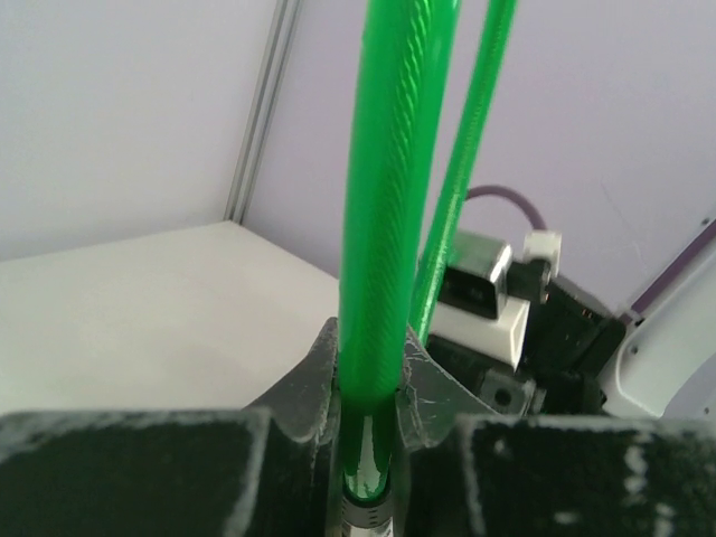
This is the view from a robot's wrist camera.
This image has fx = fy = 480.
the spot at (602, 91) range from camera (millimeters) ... 640
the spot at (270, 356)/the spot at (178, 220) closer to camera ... spot at (270, 356)
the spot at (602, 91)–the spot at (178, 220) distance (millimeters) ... 681
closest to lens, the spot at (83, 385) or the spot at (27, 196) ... spot at (83, 385)
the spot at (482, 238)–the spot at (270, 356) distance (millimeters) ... 398
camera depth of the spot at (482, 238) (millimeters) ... 238
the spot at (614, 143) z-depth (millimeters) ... 648
